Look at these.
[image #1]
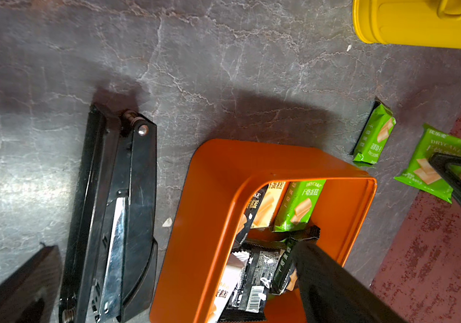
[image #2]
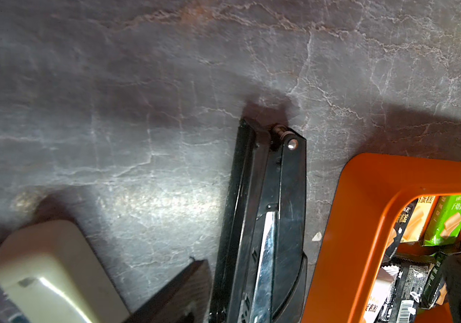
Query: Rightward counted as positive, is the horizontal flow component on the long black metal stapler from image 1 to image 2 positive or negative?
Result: Positive.
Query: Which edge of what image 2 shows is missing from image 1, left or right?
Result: Left.
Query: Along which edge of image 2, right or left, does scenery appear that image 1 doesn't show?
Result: Left.
